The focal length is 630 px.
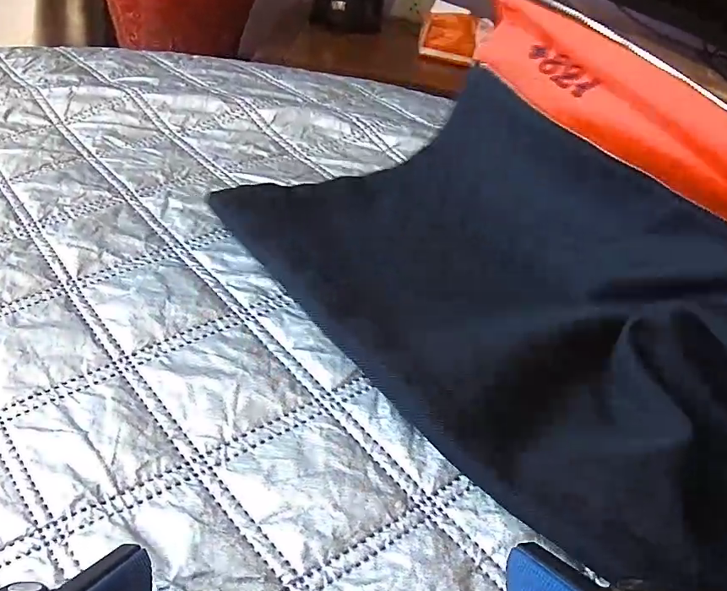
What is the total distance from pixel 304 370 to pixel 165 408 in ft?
0.169

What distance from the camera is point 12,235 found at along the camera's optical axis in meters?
0.252

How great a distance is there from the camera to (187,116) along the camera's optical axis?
1.171ft

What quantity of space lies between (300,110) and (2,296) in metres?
0.217

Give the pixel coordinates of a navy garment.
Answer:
(568, 303)

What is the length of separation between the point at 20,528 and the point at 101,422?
4.5 centimetres

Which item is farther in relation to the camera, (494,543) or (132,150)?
(132,150)

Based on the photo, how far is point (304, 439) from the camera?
197 millimetres

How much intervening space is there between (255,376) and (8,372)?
0.088 metres

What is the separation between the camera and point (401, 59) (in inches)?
37.35

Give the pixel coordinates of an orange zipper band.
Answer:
[695, 168]

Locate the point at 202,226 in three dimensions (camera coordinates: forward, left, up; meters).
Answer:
(0.277, 0.072, 0.032)

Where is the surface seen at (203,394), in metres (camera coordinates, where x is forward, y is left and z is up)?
(0.203, 0.053, -0.032)

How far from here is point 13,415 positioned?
0.182 meters

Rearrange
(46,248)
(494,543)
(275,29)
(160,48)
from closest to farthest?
(494,543)
(46,248)
(160,48)
(275,29)

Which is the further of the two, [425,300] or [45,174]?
[45,174]

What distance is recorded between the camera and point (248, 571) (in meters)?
0.158

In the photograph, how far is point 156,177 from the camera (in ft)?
0.999

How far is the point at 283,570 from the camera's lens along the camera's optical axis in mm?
161

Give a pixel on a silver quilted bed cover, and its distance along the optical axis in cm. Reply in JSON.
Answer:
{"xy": [10, 303], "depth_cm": 21.9}
